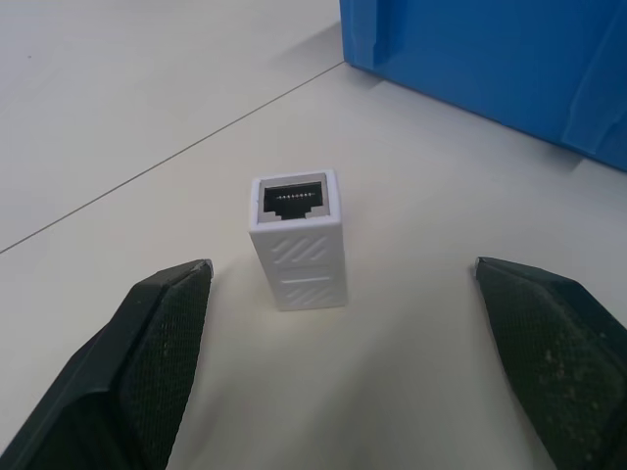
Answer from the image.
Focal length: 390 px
Of the two, the surface at (489, 345) and the surface at (559, 331), the one nearest the camera is the surface at (559, 331).
Of the surface at (6, 241) and the surface at (284, 274), the shallower in depth is the surface at (284, 274).
The surface at (237, 334) is at a depth of 3.9 inches.
Going straight from the surface at (619, 300) to the surface at (372, 354) covers 2.5 inches.
The camera sees the surface at (619, 300) at a depth of 3.8 inches.
Measured in 3D, the distance from the surface at (6, 241) to the surface at (284, 274) is 4.3 inches.
Relative to the camera, the surface at (372, 354) sits at a depth of 3.7 inches.
